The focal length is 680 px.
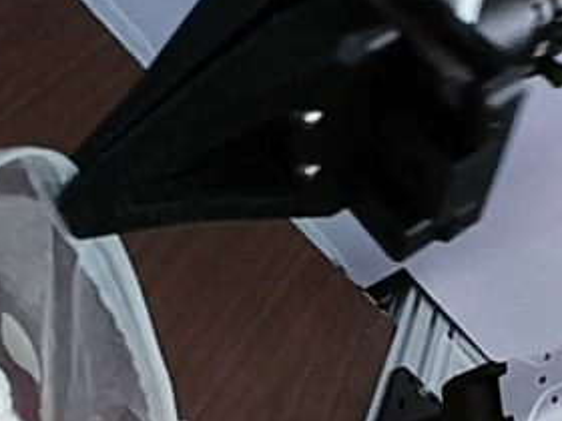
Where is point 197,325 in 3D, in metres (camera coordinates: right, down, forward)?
(-0.065, 0.090, 0.519)

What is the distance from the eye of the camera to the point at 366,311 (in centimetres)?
66.6

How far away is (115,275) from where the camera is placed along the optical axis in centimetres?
17.3

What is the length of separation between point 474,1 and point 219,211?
8.4cm

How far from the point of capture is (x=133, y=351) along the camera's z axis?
0.184m

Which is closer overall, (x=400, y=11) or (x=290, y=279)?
(x=400, y=11)

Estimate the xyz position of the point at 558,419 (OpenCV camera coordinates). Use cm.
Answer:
(19.2, 15.0, 43.2)

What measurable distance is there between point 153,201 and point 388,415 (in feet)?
1.604

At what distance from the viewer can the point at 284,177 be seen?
180 millimetres

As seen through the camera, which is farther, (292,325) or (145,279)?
(292,325)

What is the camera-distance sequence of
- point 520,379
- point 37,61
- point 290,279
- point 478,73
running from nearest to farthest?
point 478,73 < point 520,379 < point 37,61 < point 290,279

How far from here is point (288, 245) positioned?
2.089ft

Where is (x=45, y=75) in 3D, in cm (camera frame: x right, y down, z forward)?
(-19.8, -11.0, 53.2)

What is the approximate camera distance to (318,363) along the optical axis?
0.585m

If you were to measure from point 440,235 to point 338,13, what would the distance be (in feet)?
0.228

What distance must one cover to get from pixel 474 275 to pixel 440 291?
0.151ft

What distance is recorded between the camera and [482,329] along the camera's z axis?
751 mm

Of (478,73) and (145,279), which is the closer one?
(478,73)

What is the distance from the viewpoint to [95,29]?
1.963 ft

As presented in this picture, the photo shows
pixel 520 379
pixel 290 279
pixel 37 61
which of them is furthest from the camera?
pixel 290 279

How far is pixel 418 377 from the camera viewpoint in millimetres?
669

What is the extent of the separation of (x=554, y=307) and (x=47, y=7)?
23.94 inches

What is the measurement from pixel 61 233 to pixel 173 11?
1.710 feet
